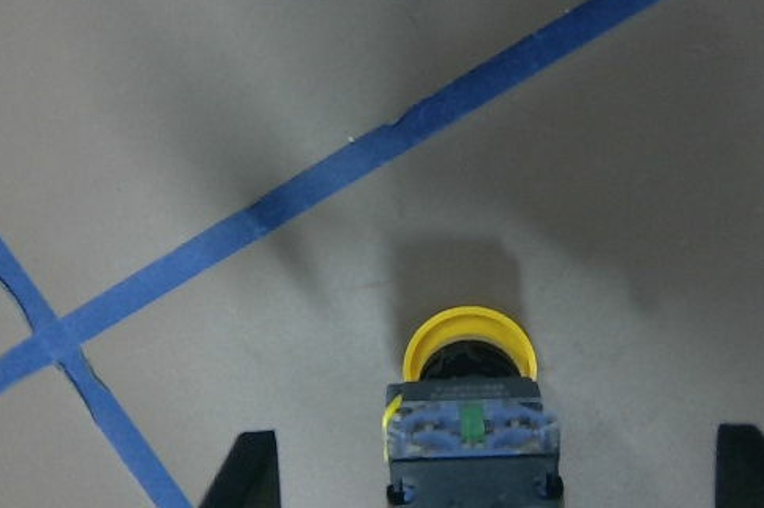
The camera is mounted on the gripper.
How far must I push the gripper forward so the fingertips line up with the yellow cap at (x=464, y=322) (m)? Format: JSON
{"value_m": 0.052}
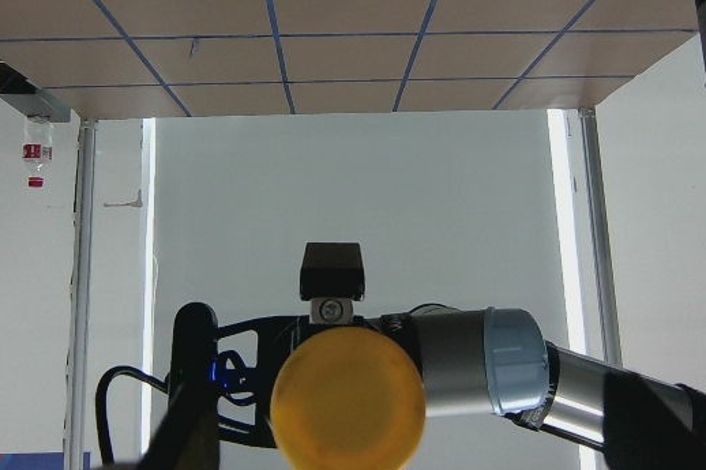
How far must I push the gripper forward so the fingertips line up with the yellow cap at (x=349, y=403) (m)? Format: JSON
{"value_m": 0.010}
